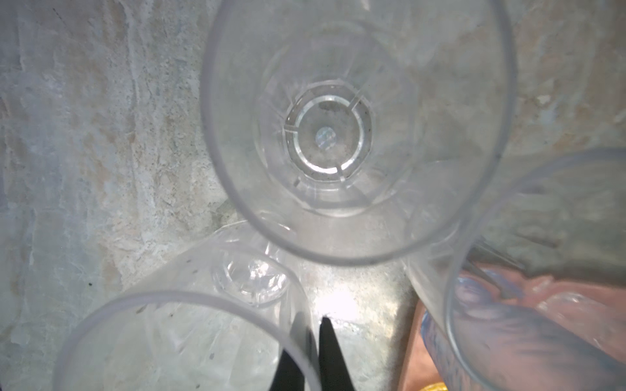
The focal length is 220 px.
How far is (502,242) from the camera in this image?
158mm

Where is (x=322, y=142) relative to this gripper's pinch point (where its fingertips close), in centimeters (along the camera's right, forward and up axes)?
(0.9, 5.0, 8.5)

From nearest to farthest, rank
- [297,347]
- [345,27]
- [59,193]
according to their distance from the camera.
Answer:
[297,347] → [345,27] → [59,193]

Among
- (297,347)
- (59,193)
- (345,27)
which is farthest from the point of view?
(59,193)

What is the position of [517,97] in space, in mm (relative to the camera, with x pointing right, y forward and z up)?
(133, 140, 61)

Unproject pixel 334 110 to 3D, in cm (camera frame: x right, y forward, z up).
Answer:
(1.6, 14.1, 5.3)

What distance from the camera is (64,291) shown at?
168mm

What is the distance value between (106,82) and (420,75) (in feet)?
0.650

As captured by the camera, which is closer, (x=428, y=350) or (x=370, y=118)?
(x=370, y=118)

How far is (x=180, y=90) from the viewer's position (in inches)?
5.49

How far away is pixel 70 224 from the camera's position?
0.515 ft

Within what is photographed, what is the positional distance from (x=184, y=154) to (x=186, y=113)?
24mm

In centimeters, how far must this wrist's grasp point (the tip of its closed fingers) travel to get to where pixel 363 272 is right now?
7.9

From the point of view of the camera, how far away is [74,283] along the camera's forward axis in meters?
0.166

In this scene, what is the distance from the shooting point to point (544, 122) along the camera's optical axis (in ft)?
0.466

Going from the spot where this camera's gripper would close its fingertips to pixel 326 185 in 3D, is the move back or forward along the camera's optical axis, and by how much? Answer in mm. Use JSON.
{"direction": "forward", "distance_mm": 56}

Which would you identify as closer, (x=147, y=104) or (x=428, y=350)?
(x=147, y=104)

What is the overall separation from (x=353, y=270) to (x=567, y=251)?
15.6 cm

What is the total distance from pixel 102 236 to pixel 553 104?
31.7 cm

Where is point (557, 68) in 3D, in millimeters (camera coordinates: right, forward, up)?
(154, 136, 76)

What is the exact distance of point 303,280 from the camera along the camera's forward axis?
0.539 feet

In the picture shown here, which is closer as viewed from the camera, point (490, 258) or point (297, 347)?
point (297, 347)

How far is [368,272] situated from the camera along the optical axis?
163mm

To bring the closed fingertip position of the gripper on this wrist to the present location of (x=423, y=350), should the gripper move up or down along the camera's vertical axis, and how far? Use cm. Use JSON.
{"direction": "down", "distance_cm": 6.3}

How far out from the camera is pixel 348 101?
5.52 inches

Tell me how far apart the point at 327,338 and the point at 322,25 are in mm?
154
